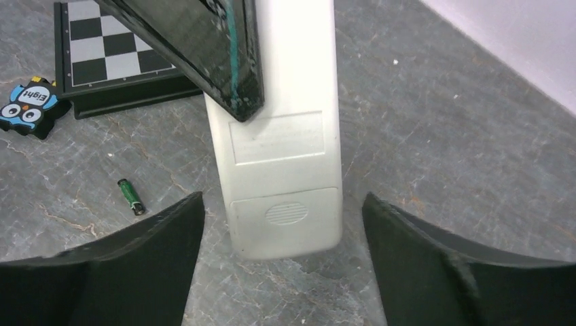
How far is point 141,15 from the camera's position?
0.309ft

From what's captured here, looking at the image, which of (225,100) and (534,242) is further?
(534,242)

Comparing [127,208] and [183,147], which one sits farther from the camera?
[183,147]

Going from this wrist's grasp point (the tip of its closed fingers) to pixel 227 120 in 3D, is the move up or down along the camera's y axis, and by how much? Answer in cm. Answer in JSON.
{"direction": "up", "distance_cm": 3.4}

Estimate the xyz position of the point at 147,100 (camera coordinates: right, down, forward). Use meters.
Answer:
(-0.168, -0.076, 0.353)

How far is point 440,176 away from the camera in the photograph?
354 millimetres

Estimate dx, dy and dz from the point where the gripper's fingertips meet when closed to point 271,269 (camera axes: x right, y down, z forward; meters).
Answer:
(-0.013, 0.087, 0.138)

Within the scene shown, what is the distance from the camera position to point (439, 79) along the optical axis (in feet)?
1.393

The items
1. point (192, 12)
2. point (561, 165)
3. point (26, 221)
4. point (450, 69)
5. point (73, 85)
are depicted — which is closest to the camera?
point (192, 12)

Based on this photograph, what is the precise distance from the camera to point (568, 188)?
36.4 cm

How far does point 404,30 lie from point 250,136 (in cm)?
44.8

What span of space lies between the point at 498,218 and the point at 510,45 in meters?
0.300

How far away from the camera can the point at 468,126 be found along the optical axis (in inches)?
15.42

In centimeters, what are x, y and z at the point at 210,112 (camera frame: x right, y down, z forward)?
(-3.0, -2.0, 11.5)

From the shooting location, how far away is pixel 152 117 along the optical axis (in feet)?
1.151

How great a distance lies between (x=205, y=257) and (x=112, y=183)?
0.130 m

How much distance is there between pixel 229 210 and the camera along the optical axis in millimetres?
129

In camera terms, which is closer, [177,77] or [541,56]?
[177,77]

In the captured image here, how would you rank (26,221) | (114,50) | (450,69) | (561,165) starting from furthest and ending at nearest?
(450,69)
(561,165)
(114,50)
(26,221)

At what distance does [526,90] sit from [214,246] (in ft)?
1.606

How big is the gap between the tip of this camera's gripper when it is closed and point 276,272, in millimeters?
165

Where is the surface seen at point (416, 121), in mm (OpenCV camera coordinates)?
(172, -57, 387)

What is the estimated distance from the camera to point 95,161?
0.319m

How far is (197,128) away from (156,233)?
27.3 cm

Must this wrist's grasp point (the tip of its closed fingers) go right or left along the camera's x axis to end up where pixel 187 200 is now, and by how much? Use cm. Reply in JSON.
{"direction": "left", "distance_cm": 4.2}

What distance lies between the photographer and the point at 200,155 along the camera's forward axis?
33.5cm

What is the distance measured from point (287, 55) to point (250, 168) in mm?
47
